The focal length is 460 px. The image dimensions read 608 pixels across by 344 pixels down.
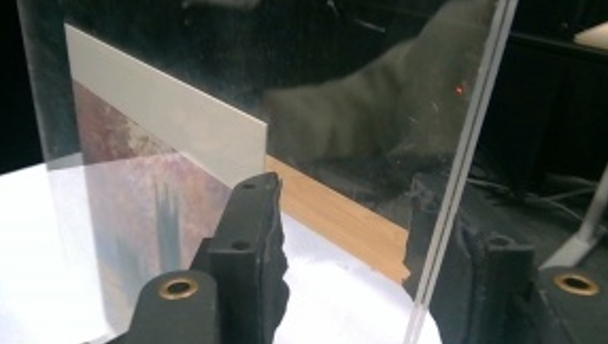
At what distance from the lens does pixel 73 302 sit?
14.71 inches

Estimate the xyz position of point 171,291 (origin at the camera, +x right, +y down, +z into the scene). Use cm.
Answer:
(-2.0, 1.8, 7.0)

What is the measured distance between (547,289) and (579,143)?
190.2 cm

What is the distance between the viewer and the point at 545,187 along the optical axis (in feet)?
6.040

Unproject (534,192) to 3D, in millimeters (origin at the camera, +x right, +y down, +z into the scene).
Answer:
(918, 80, 1822)

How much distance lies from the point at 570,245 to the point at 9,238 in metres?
1.677

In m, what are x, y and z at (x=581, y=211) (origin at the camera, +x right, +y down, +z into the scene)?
(1.063, 0.151, 1.747)

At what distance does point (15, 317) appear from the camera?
355mm

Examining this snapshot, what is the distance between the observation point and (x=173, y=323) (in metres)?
0.061

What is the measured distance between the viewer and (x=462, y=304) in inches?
3.14

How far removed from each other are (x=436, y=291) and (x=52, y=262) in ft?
1.363

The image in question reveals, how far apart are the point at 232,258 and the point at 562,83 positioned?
177.1 cm

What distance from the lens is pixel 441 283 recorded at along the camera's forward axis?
8.9cm

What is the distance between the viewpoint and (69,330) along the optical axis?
0.347 metres

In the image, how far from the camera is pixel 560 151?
1.749 m

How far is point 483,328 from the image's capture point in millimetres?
77

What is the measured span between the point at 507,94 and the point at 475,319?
5.849 feet

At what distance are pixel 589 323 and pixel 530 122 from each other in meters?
1.761
